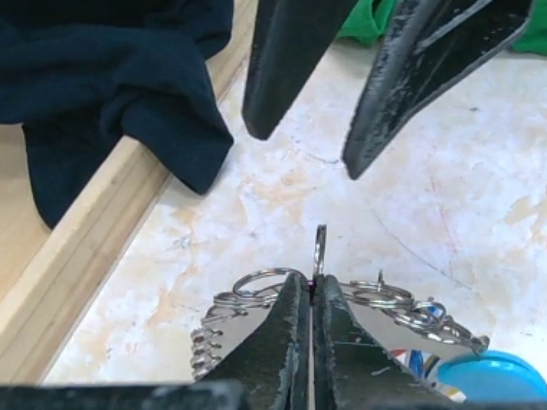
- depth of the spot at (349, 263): 14.3 in
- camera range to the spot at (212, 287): 14.7 in
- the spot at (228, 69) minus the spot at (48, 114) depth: 3.3 in
